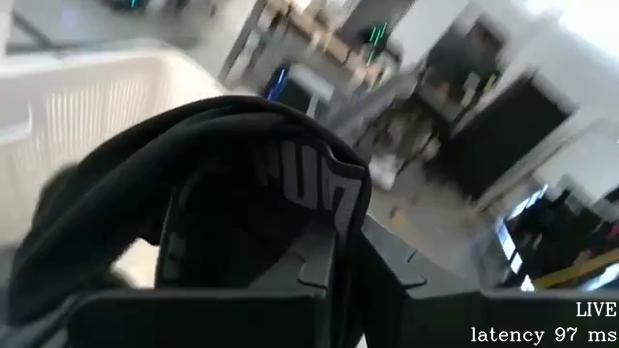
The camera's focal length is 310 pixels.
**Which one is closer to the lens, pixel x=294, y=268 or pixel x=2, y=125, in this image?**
Pixel x=294, y=268.

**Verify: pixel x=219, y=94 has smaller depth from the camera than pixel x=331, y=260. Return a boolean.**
False

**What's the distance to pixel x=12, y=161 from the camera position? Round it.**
About 22 cm.

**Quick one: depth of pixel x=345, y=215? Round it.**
About 9 cm.

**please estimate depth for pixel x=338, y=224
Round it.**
About 9 cm.

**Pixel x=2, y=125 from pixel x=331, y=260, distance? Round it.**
About 25 cm.

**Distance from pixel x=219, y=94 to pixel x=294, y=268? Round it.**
About 24 cm.

